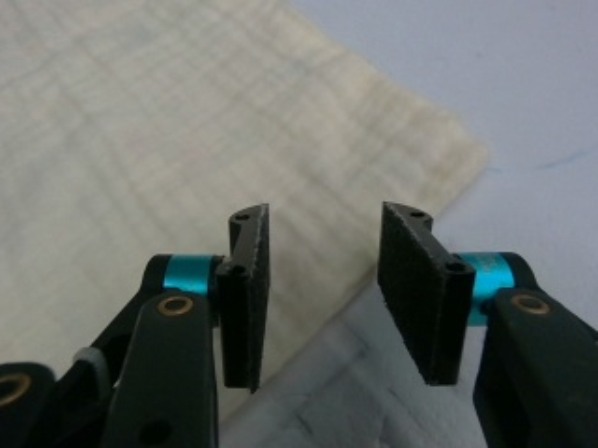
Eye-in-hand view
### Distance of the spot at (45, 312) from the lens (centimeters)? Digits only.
11.7

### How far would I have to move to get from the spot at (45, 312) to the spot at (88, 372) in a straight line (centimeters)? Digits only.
7.0

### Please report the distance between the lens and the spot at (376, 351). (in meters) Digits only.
0.104

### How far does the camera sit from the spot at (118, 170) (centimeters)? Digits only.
13.9

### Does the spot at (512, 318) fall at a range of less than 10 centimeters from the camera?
yes

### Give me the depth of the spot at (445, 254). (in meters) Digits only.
0.074

